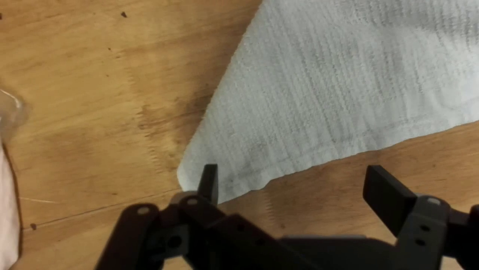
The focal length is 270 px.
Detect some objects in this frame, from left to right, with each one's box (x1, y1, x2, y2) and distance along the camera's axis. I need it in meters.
1. pale pink cloth: [0, 147, 19, 270]; 0.223 m
2. clear plastic object: [0, 88, 24, 140]; 0.209 m
3. white cloth: [178, 0, 479, 201]; 0.210 m

